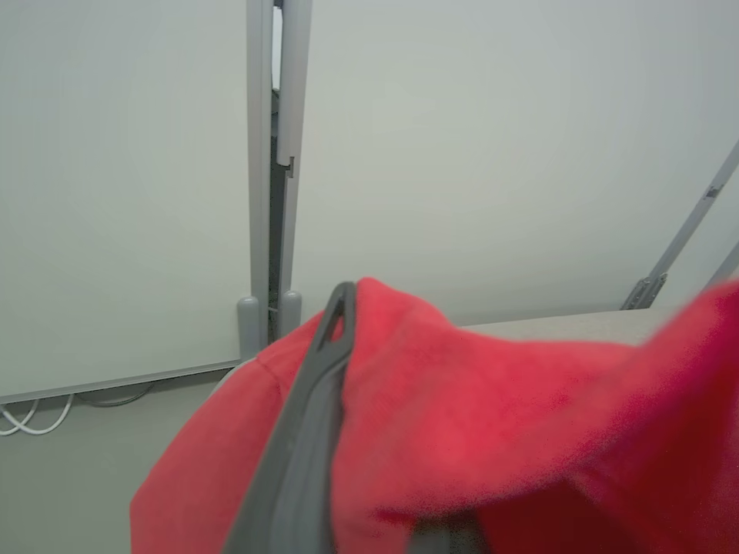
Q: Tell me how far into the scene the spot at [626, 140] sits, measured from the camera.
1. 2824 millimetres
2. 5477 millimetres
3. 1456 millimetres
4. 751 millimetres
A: 4
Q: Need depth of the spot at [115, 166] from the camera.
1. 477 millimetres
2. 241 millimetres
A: 1
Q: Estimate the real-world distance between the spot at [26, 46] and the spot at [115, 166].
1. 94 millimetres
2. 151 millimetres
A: 2
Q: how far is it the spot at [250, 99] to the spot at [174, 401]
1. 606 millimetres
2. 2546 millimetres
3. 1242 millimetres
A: 1
